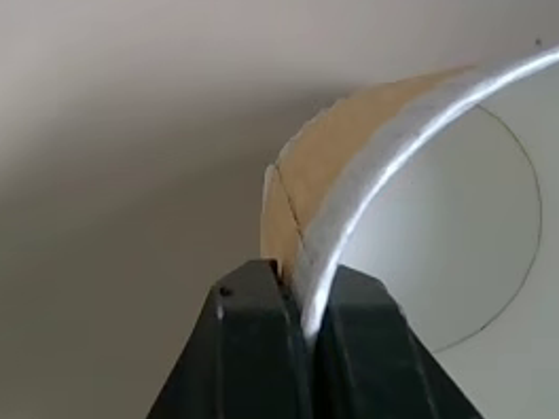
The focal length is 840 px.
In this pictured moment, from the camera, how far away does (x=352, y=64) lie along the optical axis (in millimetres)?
190

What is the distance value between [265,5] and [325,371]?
0.13 m

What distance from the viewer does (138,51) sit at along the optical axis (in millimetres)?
185

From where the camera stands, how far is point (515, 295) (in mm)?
175

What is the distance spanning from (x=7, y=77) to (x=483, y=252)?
0.358 ft

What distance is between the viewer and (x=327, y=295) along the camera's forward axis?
7.9 cm

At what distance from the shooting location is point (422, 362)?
0.238 feet

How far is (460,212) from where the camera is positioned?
0.17 m

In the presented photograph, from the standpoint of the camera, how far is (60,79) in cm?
18.3

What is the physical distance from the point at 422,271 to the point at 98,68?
0.08m

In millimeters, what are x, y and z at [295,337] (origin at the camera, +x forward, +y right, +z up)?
(75, 1, -11)

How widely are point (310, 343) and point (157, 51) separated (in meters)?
0.12

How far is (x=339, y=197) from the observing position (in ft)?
0.27

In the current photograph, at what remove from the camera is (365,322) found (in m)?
0.08

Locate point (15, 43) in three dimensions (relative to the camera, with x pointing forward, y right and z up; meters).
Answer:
(0.181, -0.059, 0.037)

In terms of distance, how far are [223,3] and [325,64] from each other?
27 mm

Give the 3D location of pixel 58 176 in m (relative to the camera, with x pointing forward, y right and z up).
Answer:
(0.183, -0.049, 0.007)
